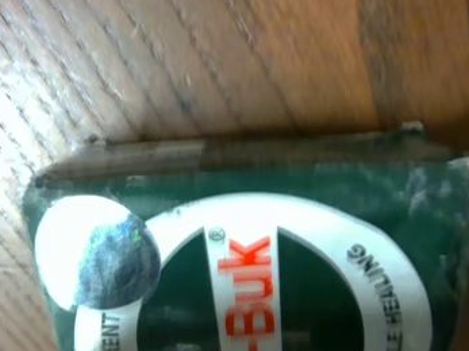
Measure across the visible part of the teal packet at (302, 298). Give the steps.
True size ≈ 6.2 cm
Opposite edges: (48, 302), (464, 296)
Size in the image = √((464 − 48)² + (302 − 296)²) = 416 px
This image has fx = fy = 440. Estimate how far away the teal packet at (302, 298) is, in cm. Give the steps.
Depth = focal length × true size ÷ size in the image = 440 × 6.2 ÷ 416 = 6.6 cm
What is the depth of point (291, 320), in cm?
6.6
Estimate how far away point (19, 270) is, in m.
0.091
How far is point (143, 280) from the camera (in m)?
0.064
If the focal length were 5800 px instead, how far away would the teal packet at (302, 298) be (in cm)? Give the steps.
Depth = focal length × true size ÷ size in the image = 5800 × 6.2 ÷ 416 = 86.4 cm
